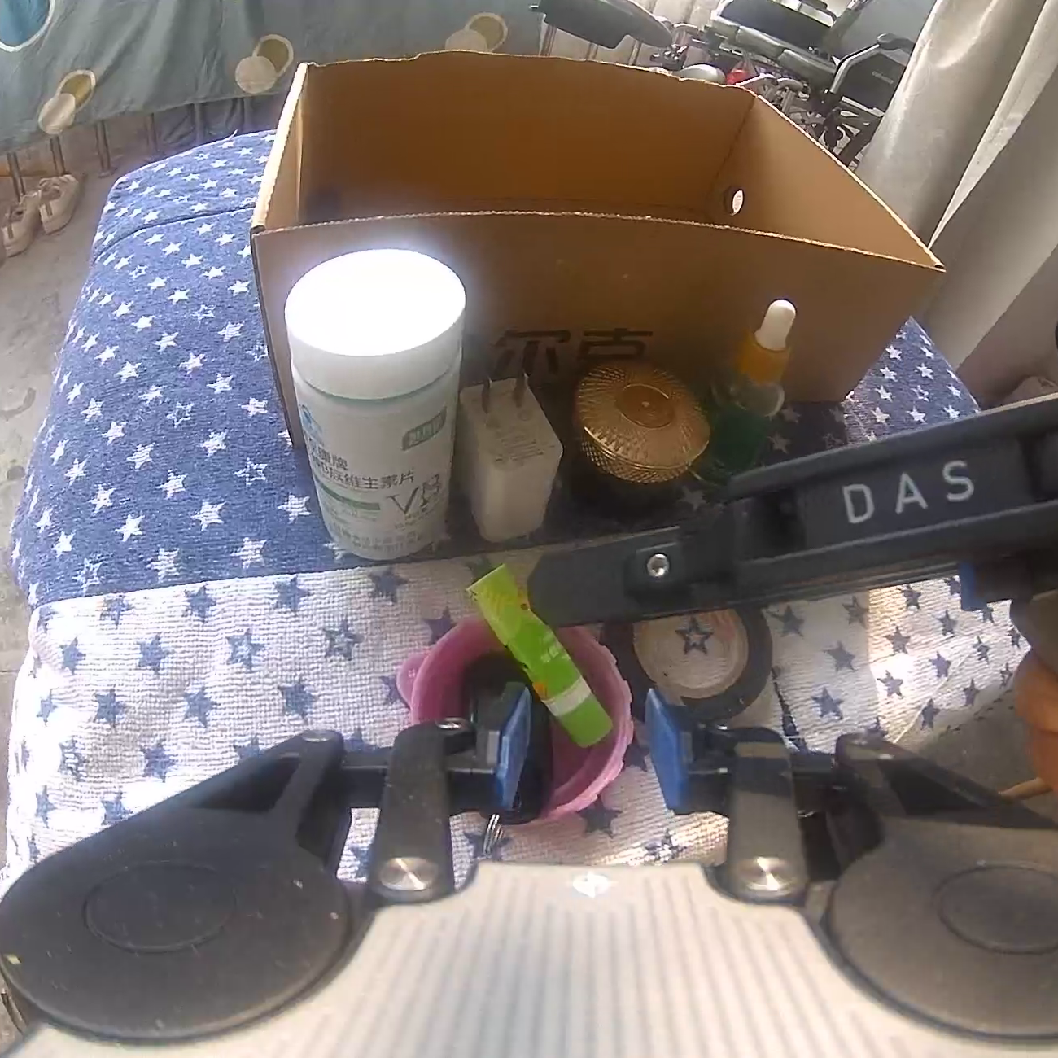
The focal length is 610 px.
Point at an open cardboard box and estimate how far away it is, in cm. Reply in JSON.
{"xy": [584, 269], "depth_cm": 21.3}
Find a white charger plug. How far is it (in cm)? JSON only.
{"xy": [507, 456], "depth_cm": 22.2}
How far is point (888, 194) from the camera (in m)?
1.014
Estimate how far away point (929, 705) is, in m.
0.264
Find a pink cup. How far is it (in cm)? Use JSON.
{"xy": [584, 758], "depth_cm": 20.4}
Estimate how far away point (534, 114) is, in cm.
32.4
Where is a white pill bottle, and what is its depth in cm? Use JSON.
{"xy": [377, 400], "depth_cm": 16.4}
